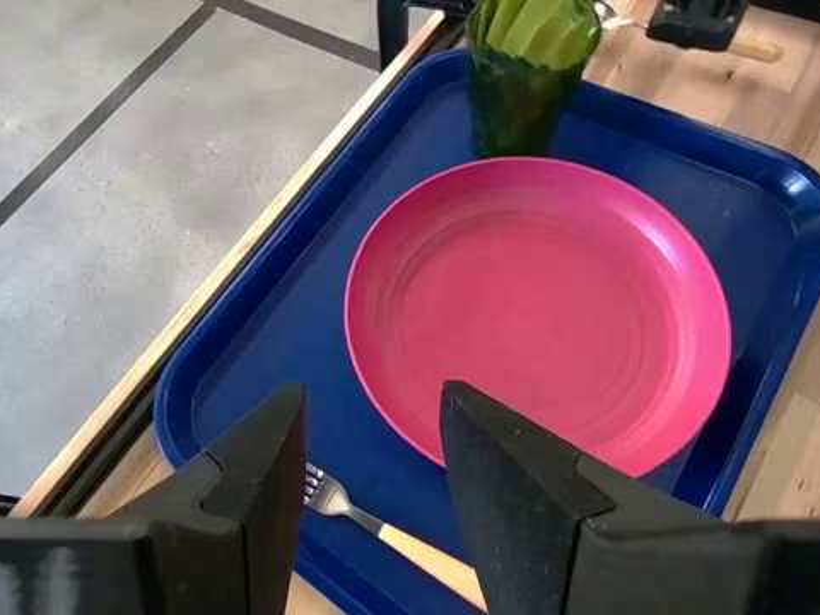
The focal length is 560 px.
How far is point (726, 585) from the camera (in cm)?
4.0
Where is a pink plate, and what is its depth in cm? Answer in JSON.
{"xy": [533, 291], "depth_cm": 41.3}
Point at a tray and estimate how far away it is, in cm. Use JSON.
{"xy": [754, 202], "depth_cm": 42.9}
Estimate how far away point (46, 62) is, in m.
1.965
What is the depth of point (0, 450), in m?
1.361
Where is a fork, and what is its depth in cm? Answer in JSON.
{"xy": [323, 492], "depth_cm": 37.6}
